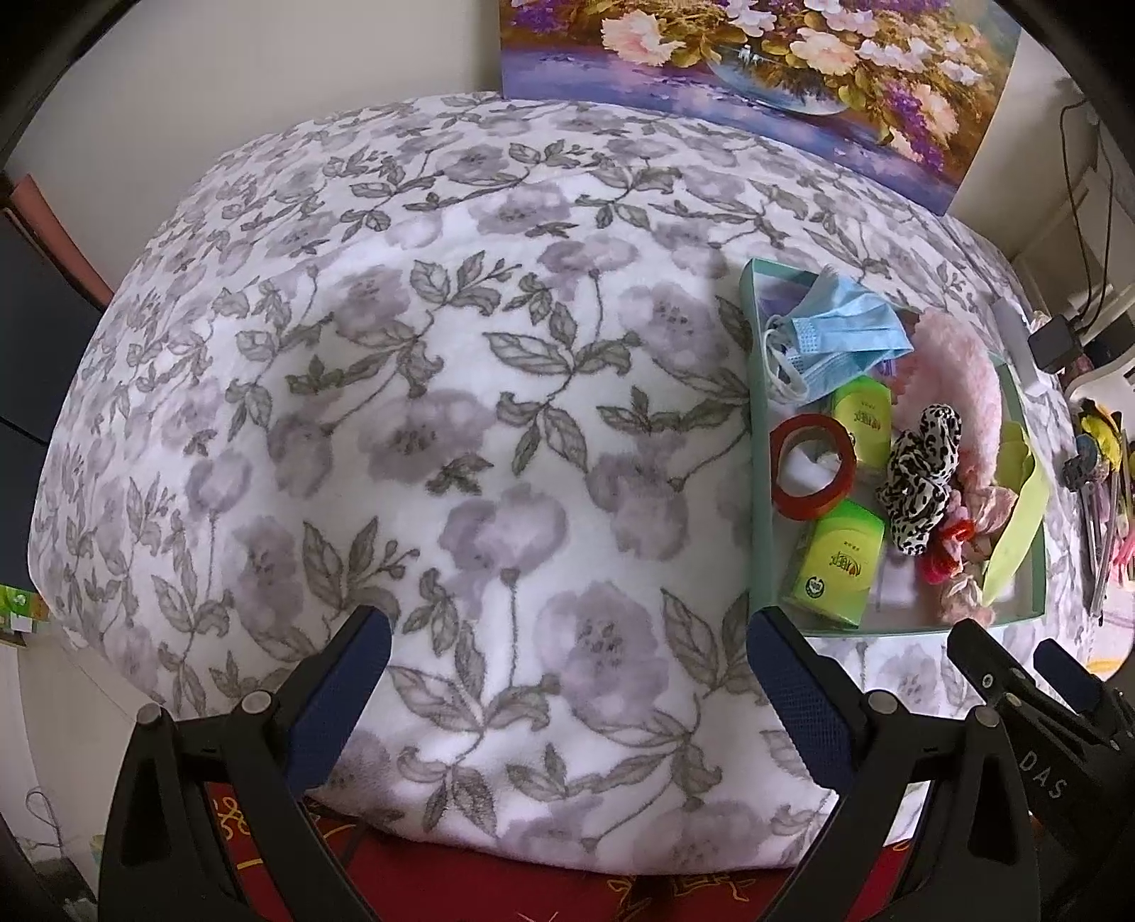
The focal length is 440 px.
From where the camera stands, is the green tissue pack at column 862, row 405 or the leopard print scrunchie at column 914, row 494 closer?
leopard print scrunchie
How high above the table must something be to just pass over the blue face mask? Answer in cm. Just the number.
6.3
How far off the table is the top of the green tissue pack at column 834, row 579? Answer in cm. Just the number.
2.6
